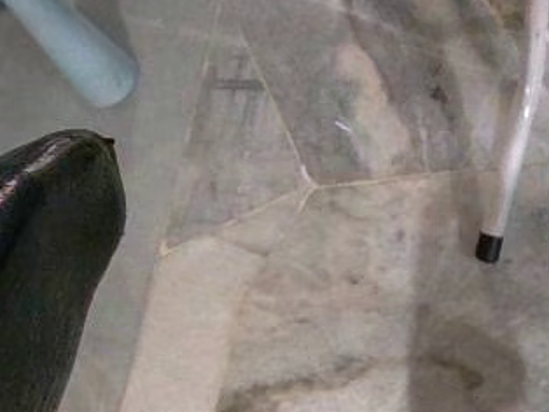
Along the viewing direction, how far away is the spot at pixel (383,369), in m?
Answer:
Roughly 0.773 m.
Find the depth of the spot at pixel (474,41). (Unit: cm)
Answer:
Roughly 86.0 cm.
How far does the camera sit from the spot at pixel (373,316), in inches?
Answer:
Roughly 31.1 in.
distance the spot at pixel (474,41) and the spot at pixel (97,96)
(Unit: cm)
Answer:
Roughly 48.5 cm.
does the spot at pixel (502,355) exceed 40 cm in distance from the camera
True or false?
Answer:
True.
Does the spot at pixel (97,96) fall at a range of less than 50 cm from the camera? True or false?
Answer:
False.
